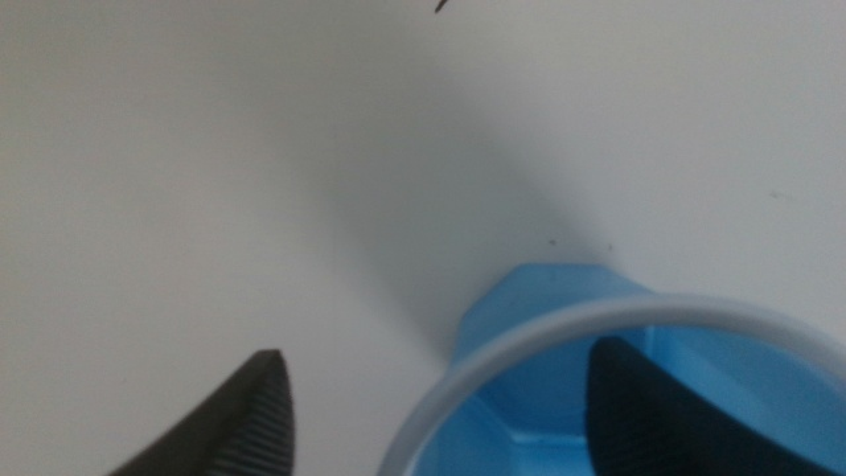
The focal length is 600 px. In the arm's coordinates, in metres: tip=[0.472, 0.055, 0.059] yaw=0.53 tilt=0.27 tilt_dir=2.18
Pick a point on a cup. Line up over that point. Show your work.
Cup: pixel (554, 336)
Where the gripper would land: (442, 341)
Error right in the image ≈ 0.029 m
Error up in the image ≈ 0.003 m
Image right, in the arm's axes = (cos(yaw), sin(yaw)) = (cos(0.53), sin(0.53)) = (0.863, 0.506)
Image up, in the arm's axes = (-sin(yaw), cos(yaw)) = (-0.506, 0.863)
Move = error right × image right + error up × image up = 0.029 × (0.863, 0.506) + 0.003 × (-0.506, 0.863) = (0.024, 0.017) m
New position = tip + move = (0.472, 0.055) + (0.024, 0.017) = (0.496, 0.072) m
Length of the move = √(0.024² + 0.017²) = 0.029 m
Lined up before the move (within 0.02 m)? 0.029 ≥ 0.02, so no
